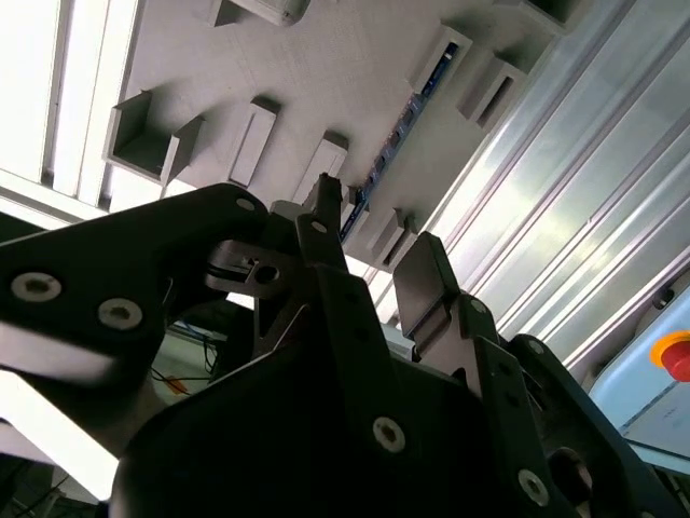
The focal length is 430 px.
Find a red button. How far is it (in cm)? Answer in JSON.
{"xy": [676, 356], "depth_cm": 29.8}
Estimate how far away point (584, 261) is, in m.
0.316
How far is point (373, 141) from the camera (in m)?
0.269
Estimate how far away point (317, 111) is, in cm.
26.0
